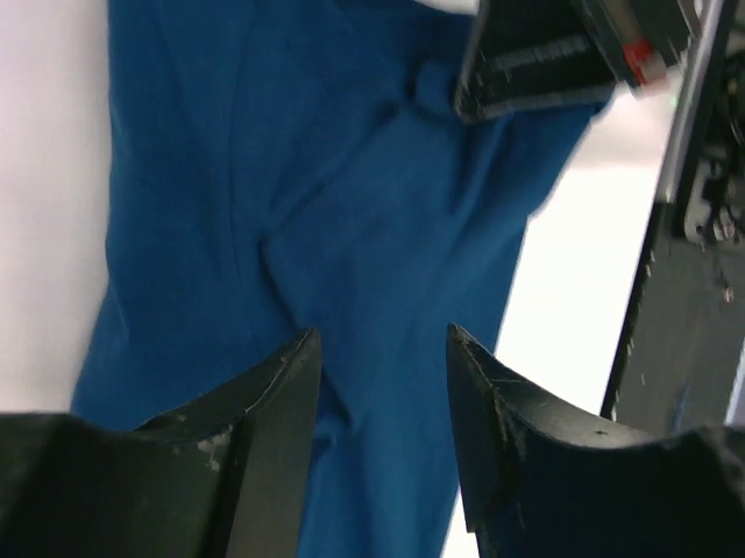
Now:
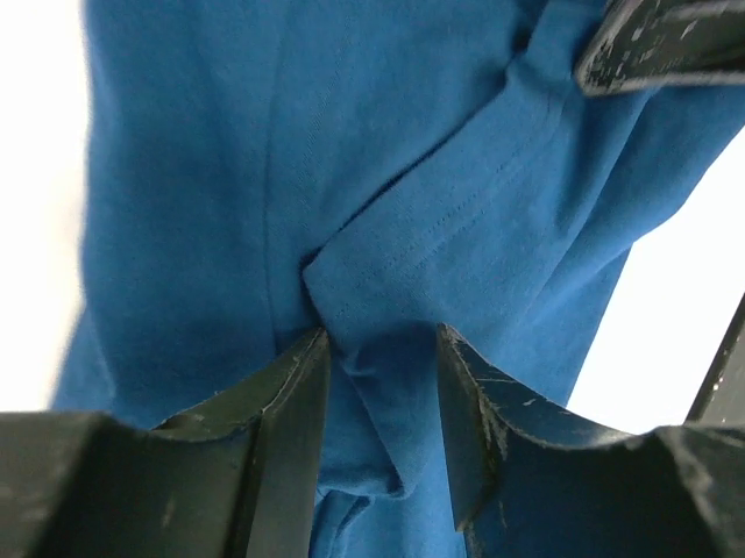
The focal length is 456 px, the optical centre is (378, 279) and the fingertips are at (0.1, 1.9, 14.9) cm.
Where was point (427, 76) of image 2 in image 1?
[340, 115]
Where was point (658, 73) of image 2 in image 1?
[501, 103]
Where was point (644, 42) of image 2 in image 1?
[487, 86]
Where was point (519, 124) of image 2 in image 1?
[411, 144]
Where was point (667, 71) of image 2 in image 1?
[506, 101]
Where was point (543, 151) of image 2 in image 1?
[431, 161]
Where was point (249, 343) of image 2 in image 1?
[226, 304]
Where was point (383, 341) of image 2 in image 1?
[327, 302]
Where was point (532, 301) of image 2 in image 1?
[439, 271]
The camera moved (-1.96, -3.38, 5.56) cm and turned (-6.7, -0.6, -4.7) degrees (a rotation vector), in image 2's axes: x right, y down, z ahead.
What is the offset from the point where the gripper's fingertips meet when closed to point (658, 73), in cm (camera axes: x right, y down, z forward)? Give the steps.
Same point in image 1: (501, 103)
Lens distortion: small
Without the rotation = (501, 103) rotated by (6.7, 0.6, 4.7) degrees = (530, 50)
Parallax in x = 530 - 658 = -128 px
Pixels from centre = 530 - 378 = 152 px
Depth = (focal length · move right - pixels from centre · move ahead) / parallax = (456 · (-1.96) - 152 · 5.56) / (-128) = (-893.76 - 845.12) / (-128) = -1738.88 / (-128) = 13.6 cm
Right of the camera ≈ 8.5 cm
Down from the camera ≈ -6.2 cm
From the fingertips = (right, down, depth) - fingertips = (8.5, -6.2, 13.6) - (0.1, 1.9, 14.9) = (8.4, -8.1, -1.3) cm
Between the fingers? no
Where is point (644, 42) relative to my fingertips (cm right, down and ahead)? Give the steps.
Same point in image 1: (487, 86)
Lens distortion: small
Without the rotation = (487, 86) rotated by (6.7, 0.6, 4.7) degrees = (517, 30)
Parallax in x = 517 - 644 = -127 px
Pixels from centre = 517 - 378 = 139 px
Depth = (focal length · move right - pixels from centre · move ahead) / parallax = (456 · (-1.96) - 139 · 5.56) / (-127) = (-893.76 - 772.84) / (-127) = -1666.6 / (-127) = 13.1 cm
Right of the camera ≈ 7.8 cm
Down from the camera ≈ -6.9 cm
From the fingertips = (right, down, depth) - fingertips = (7.8, -6.9, 13.1) - (0.1, 1.9, 14.9) = (7.7, -8.8, -1.8) cm
Between the fingers? no
